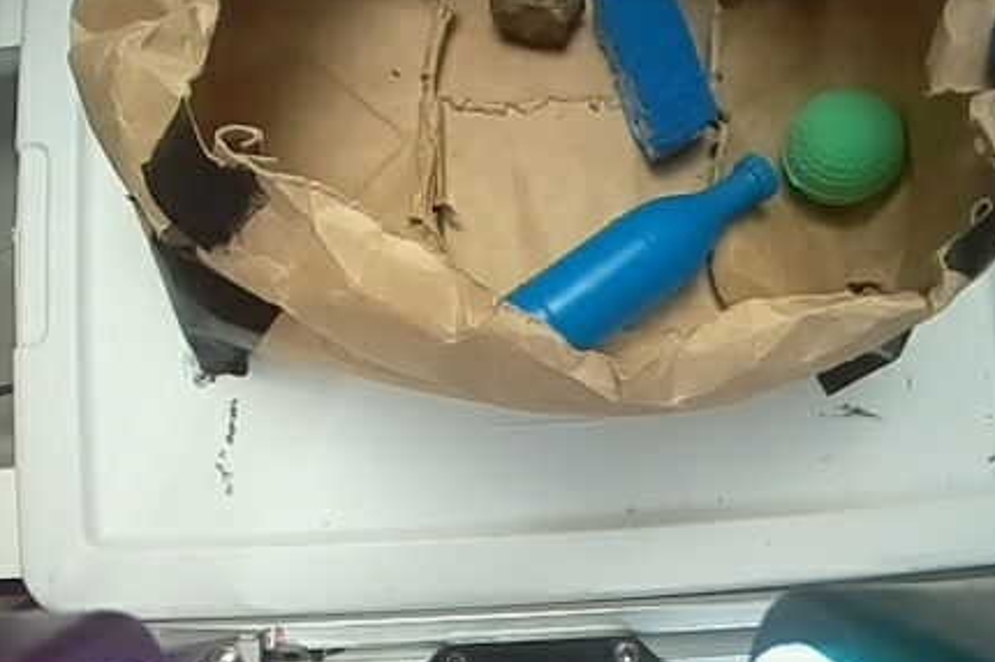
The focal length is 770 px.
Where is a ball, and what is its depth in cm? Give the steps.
Location: (845, 149)
Edges: (783, 148), (905, 148)
Apparent span = 905 - 783 = 122 px
Actual span: about 4.1 cm
Distance = focal length * actual span / apparent span = 770 * 4.1 / 122 = 25.9 cm
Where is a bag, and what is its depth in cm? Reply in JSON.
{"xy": [429, 322], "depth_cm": 16.7}
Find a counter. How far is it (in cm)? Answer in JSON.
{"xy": [542, 496], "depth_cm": 28.8}
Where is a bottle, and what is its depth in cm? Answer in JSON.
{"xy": [637, 258], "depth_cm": 25.8}
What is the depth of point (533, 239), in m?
0.288
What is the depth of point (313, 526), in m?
0.291
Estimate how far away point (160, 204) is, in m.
0.180
